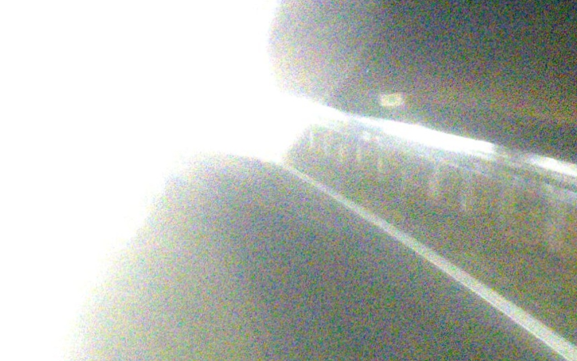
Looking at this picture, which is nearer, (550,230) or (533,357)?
(533,357)

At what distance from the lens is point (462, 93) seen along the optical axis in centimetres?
3200

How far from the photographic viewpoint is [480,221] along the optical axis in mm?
19597

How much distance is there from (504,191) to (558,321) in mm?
9824

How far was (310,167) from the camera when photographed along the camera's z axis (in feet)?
97.5

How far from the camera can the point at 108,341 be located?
12.0m

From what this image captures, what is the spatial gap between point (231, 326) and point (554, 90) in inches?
544

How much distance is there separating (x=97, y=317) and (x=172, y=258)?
4211 mm

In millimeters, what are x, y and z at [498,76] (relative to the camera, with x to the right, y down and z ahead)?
(2756, -1353, 30747)

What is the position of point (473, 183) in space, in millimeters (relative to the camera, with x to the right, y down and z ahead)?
(1887, 35, 23944)

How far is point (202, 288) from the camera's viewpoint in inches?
569

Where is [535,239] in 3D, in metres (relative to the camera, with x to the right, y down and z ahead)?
(1.91, 0.45, 18.20)

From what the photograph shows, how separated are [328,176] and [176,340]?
49.1 ft

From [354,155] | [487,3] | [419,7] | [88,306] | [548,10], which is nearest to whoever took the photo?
[88,306]

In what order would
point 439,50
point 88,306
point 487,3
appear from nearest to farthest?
point 88,306 → point 439,50 → point 487,3

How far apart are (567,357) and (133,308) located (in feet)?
9.91

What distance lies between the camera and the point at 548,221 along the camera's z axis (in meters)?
18.5

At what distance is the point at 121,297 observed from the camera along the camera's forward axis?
46.6 feet

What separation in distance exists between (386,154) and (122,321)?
692 inches

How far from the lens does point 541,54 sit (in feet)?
98.2

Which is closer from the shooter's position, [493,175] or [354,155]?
[493,175]

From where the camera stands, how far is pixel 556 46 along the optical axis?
2980 centimetres

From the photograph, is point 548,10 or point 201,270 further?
point 548,10
